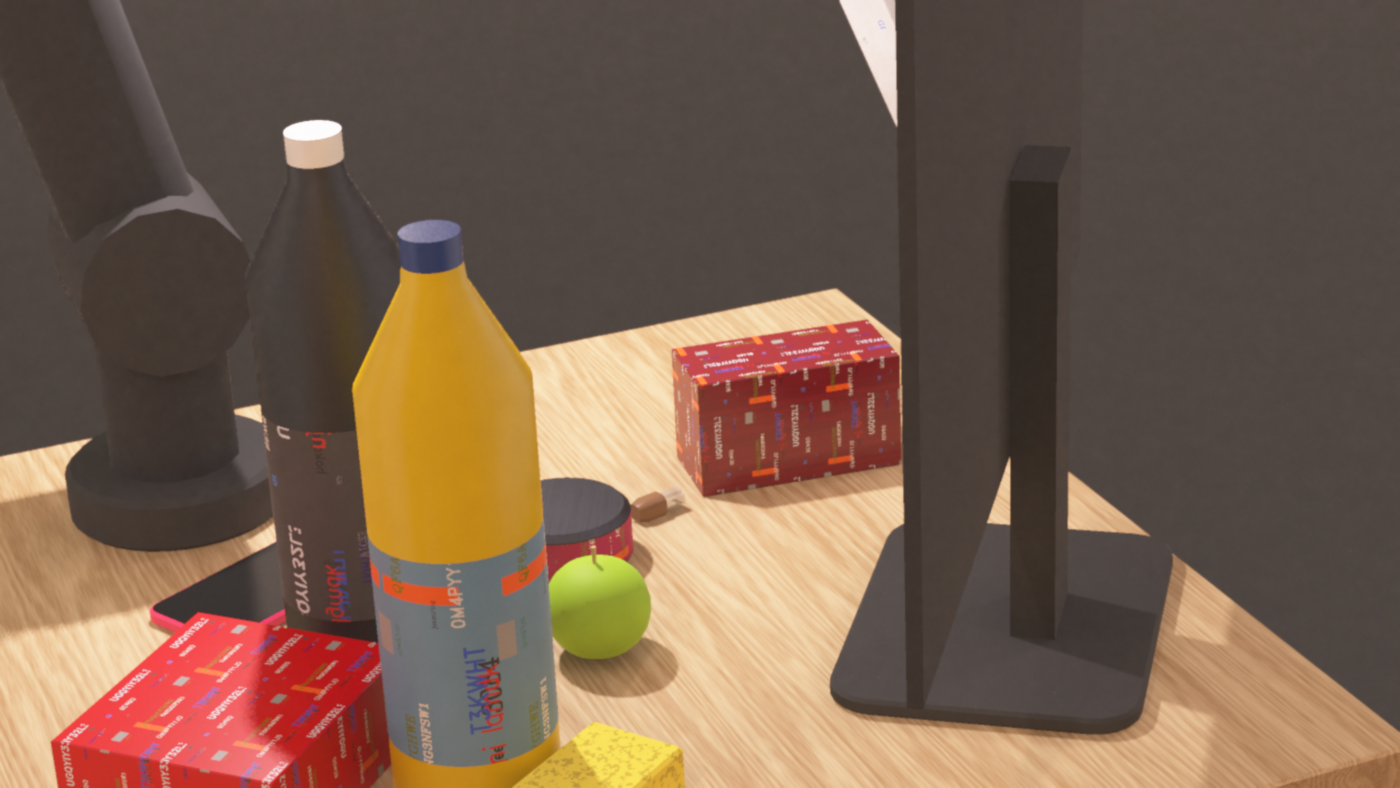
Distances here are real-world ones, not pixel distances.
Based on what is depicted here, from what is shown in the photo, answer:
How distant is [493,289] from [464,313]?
2.83 meters

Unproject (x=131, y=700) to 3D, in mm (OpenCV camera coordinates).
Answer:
(-294, 158, 1469)

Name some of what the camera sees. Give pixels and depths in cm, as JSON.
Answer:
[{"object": "bottle", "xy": [310, 372], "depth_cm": 151.1}, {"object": "box", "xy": [787, 407], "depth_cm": 177.4}]

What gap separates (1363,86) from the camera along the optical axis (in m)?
4.84

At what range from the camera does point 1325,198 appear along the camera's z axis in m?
4.36

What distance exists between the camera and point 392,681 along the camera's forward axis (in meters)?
1.43

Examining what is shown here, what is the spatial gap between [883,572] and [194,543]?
42.6 cm

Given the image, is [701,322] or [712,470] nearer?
[712,470]

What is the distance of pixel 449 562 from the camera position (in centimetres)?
138.0

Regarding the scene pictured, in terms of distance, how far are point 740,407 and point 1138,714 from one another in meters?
0.37

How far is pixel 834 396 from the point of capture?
178.0 centimetres

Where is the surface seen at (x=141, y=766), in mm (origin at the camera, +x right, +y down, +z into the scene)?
(-279, 186, 1419)

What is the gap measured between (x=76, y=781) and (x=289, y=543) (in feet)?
0.63

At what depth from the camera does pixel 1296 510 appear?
3.41 m

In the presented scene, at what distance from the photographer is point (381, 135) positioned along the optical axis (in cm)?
483.4

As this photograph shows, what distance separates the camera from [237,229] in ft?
14.60

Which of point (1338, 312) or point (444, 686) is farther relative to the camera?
point (1338, 312)

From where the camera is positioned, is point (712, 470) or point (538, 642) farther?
point (712, 470)
